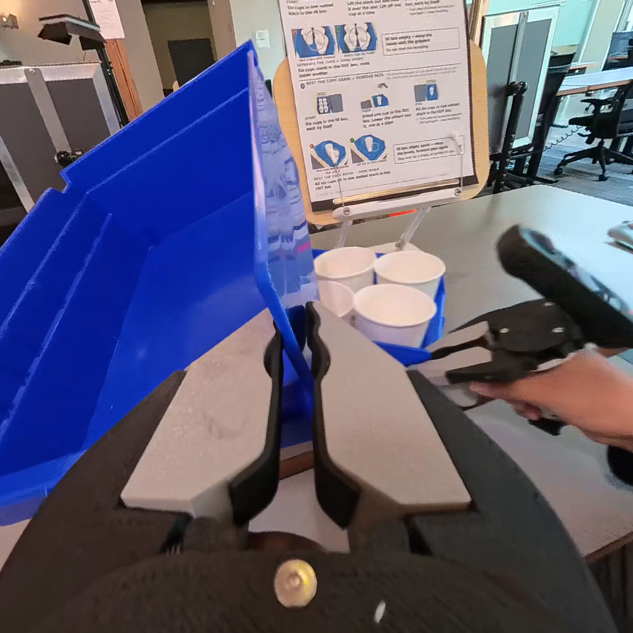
pixel [613, 59] distance to camera (cm) = 502.5
camera distance pixel [52, 305] minus pixel [363, 347] (cm) = 14.7
pixel [502, 618] depth (cm) = 4.6
nearer to lens (pixel [602, 82] / pixel [401, 486]) = pixel [401, 486]
